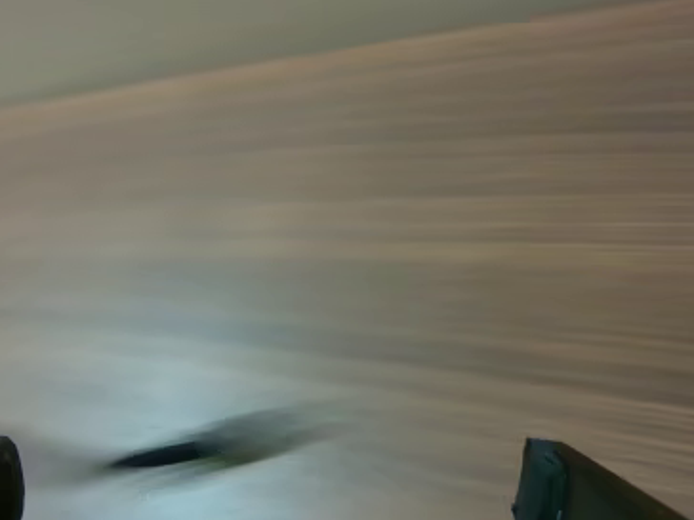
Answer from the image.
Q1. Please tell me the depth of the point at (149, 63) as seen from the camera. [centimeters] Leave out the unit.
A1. 49.7

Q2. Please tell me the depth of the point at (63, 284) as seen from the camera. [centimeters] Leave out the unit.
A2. 37.7

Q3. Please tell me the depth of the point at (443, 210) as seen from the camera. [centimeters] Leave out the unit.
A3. 31.0

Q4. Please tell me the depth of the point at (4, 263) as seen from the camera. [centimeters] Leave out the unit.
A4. 41.6

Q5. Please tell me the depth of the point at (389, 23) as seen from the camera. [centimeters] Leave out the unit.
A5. 41.5

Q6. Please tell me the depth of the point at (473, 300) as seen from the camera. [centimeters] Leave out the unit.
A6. 27.4

